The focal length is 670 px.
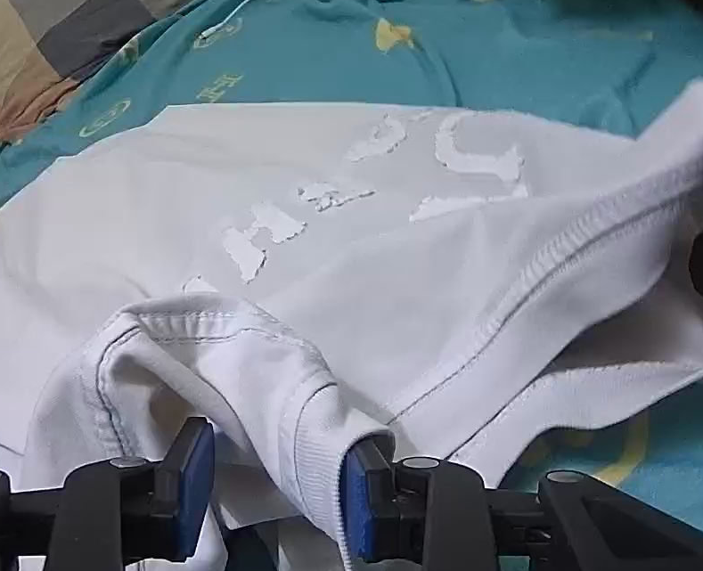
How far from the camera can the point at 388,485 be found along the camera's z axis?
0.339 feet

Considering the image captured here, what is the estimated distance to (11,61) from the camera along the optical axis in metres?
0.921

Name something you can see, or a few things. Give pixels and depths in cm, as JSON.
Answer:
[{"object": "white shirt", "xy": [266, 225], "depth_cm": 31.3}]

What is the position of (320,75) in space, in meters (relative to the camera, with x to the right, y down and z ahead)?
(-0.023, -0.172, 0.527)

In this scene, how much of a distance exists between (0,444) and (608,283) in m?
0.279

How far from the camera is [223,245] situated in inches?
12.40

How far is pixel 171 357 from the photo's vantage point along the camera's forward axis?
160 millimetres

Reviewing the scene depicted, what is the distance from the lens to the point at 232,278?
11.75 inches

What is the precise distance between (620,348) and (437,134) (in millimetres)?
162

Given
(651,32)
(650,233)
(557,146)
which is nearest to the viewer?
(650,233)

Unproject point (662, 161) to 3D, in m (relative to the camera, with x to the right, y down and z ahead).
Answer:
(0.078, -0.030, 0.151)

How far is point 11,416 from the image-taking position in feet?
0.985

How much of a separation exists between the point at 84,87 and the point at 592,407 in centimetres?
85.7

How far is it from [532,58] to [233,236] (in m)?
0.234

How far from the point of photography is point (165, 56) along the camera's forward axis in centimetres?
79.6

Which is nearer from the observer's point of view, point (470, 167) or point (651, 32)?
point (470, 167)

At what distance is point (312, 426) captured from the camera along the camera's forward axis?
5.55 inches

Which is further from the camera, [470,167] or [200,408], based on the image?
[470,167]
